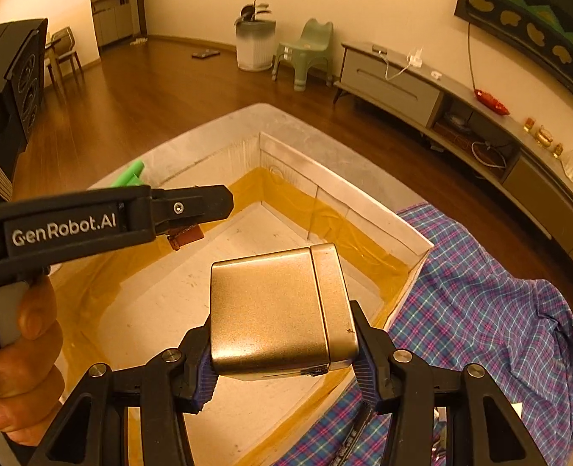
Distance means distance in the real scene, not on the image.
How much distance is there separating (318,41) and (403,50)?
1.994ft

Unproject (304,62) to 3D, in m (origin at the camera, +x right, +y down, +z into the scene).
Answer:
(0.120, -1.145, 1.487)

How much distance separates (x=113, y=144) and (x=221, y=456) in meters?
1.599

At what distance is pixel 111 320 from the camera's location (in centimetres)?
25.0

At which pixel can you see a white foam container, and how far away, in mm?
[332,192], 251 mm

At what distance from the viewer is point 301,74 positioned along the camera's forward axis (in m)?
1.548

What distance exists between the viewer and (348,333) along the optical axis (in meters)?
0.079

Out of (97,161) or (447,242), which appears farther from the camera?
(97,161)

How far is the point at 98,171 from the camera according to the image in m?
1.084

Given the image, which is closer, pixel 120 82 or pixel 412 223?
pixel 412 223

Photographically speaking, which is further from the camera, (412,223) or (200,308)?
(412,223)

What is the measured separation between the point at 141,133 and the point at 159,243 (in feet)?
4.546

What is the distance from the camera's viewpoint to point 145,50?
262.1 cm

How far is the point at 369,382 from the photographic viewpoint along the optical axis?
0.222ft

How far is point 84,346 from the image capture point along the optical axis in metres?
0.193

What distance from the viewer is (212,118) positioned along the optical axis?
4.544 ft

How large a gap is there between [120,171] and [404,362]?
20.17 inches

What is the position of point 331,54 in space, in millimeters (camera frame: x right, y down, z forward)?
(328, -1310, 1564)

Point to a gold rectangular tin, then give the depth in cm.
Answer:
(281, 311), 8.7 cm
